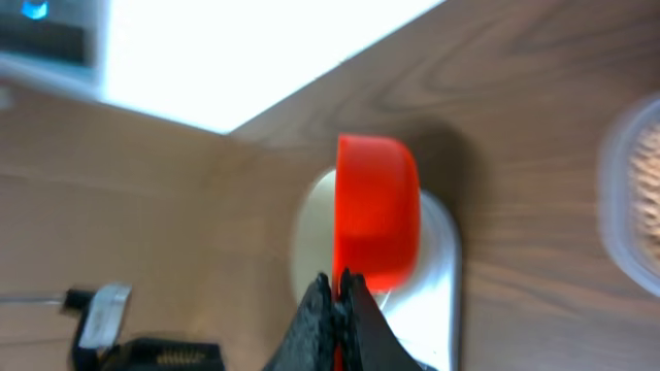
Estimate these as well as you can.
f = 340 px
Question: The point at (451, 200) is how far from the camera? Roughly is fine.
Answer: 36cm from the camera.

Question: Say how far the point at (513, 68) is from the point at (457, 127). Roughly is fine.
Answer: About 8cm, straight-line.

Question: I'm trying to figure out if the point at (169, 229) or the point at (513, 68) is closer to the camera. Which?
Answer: The point at (513, 68), by the look of it.

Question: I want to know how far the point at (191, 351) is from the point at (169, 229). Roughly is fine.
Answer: About 71cm apart.

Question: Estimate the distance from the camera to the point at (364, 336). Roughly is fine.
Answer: The depth is 6cm.

